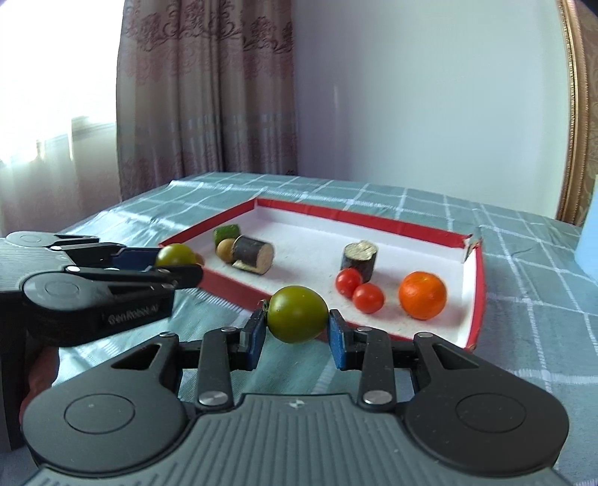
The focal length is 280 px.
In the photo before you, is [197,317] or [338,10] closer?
[197,317]

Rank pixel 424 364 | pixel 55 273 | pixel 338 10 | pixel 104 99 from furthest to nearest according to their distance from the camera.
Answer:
pixel 338 10 → pixel 104 99 → pixel 55 273 → pixel 424 364

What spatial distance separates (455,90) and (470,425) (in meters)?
1.139

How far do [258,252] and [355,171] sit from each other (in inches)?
41.69

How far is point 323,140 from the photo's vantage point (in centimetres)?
126.2

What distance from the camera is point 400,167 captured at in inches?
42.49

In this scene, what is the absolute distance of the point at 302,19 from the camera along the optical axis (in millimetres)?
1027

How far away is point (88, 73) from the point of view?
25.05 inches

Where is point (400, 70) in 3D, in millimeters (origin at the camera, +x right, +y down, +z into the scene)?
(421, -722, 902)

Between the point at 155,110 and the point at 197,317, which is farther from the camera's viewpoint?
the point at 155,110

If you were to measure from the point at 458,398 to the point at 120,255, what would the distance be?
226 millimetres

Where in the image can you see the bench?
(542, 310)

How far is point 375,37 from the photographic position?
0.893m

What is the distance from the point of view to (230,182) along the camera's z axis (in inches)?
26.51

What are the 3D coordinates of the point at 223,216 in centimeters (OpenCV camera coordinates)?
(-9.9, -4.6, 37.7)

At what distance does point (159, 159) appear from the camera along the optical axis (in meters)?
0.927

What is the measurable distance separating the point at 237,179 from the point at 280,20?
1015 mm

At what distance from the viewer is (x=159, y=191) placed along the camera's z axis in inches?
25.43
